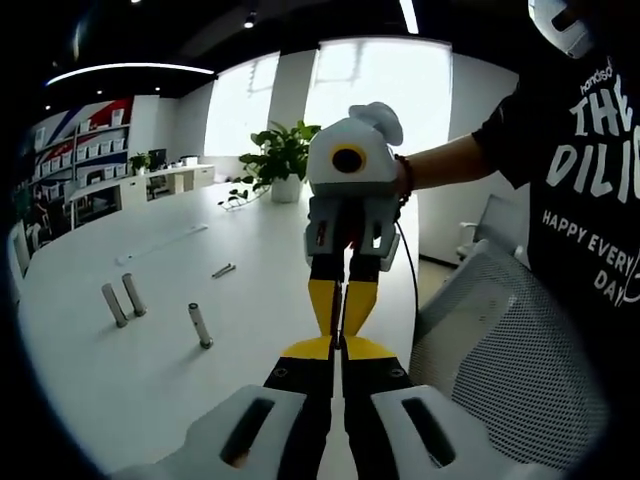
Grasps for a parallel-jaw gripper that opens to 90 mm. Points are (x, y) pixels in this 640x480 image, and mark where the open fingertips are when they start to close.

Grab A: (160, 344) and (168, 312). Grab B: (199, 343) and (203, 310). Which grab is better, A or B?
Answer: B

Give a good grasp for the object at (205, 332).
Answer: [[189, 325], [210, 325]]

